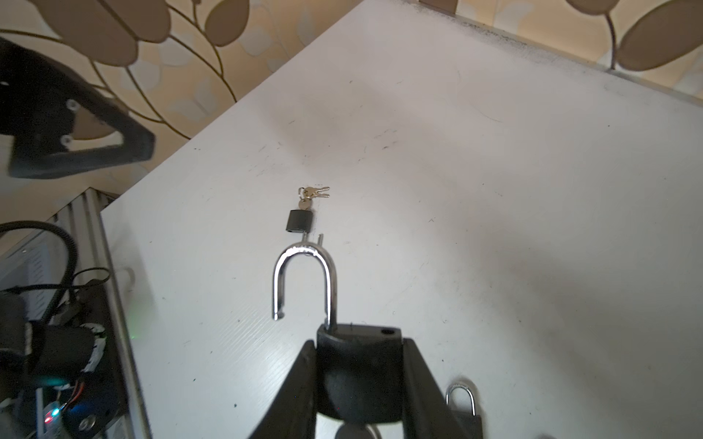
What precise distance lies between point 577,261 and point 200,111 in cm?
68.2

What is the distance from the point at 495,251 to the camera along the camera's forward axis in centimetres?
27.6

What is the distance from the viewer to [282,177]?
0.390m

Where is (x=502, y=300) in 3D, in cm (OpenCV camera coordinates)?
(14.7, 8.4, 25.5)

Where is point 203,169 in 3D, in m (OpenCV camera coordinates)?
(-0.280, -0.073, 0.438)

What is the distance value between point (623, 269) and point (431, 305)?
189 mm

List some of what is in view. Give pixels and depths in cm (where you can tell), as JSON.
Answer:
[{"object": "held padlock", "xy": [357, 376], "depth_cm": 8.3}, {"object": "key", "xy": [304, 205], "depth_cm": 35.2}, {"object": "silver shackle", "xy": [304, 265]}]

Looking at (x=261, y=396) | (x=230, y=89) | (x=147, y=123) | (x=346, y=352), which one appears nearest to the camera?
(x=346, y=352)

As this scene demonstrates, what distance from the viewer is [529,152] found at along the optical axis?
31.6 cm

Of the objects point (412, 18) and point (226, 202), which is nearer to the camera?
point (226, 202)

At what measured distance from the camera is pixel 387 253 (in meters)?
0.302

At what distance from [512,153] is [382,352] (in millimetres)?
325

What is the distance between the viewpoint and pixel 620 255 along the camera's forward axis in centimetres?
24.9

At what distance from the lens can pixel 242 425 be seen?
260 mm

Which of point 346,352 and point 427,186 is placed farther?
point 427,186

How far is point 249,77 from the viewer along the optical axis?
55.5 centimetres

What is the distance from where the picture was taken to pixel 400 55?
44.9 cm

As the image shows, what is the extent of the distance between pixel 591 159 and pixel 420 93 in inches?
9.44
